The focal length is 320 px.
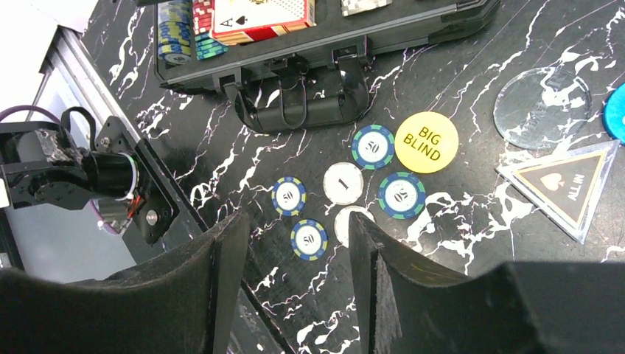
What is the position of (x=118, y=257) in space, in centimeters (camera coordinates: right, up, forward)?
(-28.3, -11.2, 46.1)

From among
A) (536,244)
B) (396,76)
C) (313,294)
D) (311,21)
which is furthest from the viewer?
(313,294)

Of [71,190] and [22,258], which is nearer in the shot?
[71,190]

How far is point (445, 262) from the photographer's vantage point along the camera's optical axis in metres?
0.257

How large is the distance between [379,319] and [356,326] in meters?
0.235

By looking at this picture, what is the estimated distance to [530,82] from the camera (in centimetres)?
23.1

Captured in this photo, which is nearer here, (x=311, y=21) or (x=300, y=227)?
(x=311, y=21)

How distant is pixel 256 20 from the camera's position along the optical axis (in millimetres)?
272

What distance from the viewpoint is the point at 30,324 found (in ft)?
0.125

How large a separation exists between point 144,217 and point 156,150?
92mm

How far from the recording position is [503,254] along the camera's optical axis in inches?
9.38

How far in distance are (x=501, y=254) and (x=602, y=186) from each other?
0.079 metres

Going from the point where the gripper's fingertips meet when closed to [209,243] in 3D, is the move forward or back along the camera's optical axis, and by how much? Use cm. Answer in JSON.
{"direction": "back", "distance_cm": 4.9}

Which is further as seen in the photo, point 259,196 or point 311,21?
point 259,196

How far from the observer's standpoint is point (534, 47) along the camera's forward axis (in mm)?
232

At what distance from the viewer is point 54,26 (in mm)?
529

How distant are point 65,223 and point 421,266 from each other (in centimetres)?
64.0

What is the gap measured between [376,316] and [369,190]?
0.212 m

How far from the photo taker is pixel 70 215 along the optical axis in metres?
0.527

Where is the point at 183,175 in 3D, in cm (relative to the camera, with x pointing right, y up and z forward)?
(-16.3, 0.6, 40.0)

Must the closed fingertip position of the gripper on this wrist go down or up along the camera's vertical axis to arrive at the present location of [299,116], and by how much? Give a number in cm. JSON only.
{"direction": "up", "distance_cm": 7.7}

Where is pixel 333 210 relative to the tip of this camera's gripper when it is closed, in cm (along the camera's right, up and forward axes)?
(2.7, -1.1, 15.4)

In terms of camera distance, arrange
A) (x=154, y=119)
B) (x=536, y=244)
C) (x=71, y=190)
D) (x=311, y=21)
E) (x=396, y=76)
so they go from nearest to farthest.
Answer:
(x=536, y=244)
(x=311, y=21)
(x=396, y=76)
(x=71, y=190)
(x=154, y=119)

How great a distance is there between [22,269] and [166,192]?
1.399ft

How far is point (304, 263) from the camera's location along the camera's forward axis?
0.317 metres

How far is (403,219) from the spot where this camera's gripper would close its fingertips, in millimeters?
151

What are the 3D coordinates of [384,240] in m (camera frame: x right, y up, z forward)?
(0.023, -0.019, 0.103)
